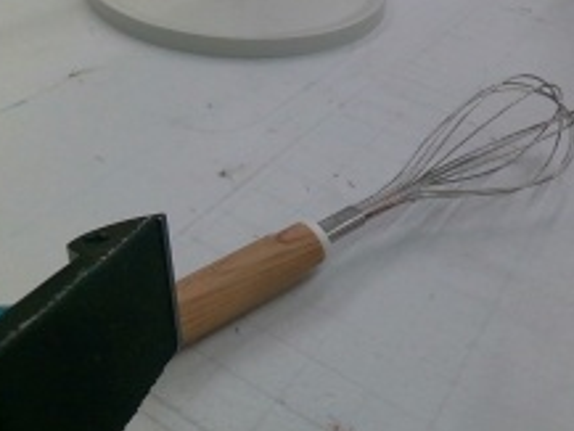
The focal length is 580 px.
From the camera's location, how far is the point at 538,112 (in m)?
0.329

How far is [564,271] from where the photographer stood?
0.234 metres

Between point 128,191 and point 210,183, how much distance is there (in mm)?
34

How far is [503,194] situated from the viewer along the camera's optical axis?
27.1cm

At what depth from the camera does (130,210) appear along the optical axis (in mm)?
258

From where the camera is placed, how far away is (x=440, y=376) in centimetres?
19.7

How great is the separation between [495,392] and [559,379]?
26 millimetres

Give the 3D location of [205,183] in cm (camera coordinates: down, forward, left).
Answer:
(-1.4, 27.2, 3.5)

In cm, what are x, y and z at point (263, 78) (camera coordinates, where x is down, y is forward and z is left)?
(-8.0, 34.3, 1.2)

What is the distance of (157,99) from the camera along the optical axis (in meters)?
0.321

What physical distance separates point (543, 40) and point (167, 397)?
14.23 inches

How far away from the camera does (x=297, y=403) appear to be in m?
0.192

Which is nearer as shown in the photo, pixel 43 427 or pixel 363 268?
pixel 43 427

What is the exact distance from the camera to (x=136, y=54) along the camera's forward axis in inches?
14.03

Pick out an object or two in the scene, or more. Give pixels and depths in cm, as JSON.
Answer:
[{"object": "handle", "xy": [244, 278], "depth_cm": 20.5}]

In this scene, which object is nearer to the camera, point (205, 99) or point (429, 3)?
point (205, 99)

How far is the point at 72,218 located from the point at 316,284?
10.4 cm

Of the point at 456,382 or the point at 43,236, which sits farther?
the point at 43,236
